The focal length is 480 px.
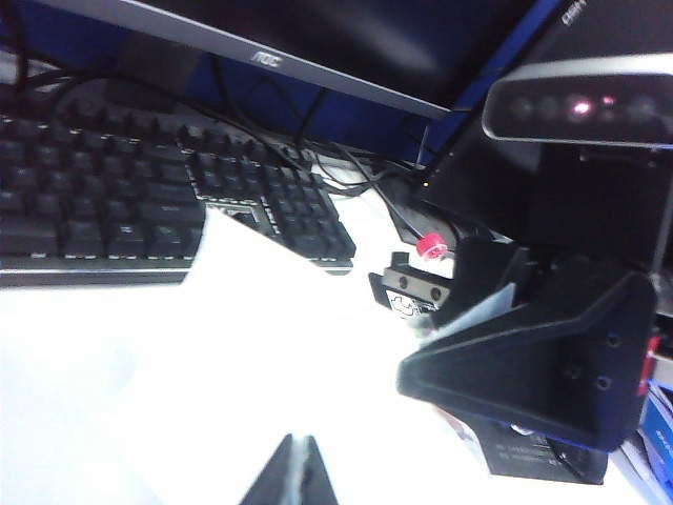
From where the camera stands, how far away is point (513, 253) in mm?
188

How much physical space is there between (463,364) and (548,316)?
0.110ft

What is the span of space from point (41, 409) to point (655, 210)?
0.283 m

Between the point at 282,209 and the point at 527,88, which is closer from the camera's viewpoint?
the point at 527,88

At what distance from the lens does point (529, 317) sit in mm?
156

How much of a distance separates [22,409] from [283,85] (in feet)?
1.400

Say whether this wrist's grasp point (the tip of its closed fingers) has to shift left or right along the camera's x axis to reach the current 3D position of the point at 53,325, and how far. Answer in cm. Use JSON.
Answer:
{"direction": "left", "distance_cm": 15.4}

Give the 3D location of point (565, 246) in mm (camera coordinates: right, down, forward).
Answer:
(89, -3, 194)

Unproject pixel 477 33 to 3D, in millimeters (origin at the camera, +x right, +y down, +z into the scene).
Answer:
(135, -226, 491)

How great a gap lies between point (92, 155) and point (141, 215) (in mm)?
53

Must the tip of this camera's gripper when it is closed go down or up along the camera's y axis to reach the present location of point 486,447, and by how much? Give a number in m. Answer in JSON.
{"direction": "down", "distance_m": 0.130}

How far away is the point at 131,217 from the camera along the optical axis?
30.5 centimetres

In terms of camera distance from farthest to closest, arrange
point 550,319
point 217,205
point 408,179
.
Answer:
point 408,179
point 217,205
point 550,319

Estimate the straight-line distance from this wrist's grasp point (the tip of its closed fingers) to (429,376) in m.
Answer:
0.058

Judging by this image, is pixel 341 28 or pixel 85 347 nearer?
pixel 85 347

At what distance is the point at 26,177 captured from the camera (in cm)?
27.5

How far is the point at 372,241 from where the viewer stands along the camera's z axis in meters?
0.554

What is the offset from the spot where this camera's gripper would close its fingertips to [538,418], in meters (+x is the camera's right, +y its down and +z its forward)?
(0.074, 0.017, 0.065)

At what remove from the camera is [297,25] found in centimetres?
34.6

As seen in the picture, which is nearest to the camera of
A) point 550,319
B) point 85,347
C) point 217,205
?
point 550,319

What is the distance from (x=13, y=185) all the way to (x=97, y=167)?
0.054 metres

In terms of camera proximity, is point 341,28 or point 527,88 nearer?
point 527,88

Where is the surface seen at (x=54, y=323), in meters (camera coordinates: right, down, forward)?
(-0.164, 0.039, 0.270)

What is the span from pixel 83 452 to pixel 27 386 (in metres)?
0.044

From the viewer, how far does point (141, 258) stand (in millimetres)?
304

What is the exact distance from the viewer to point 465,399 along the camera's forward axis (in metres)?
0.146

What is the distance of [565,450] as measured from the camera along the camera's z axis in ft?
1.519
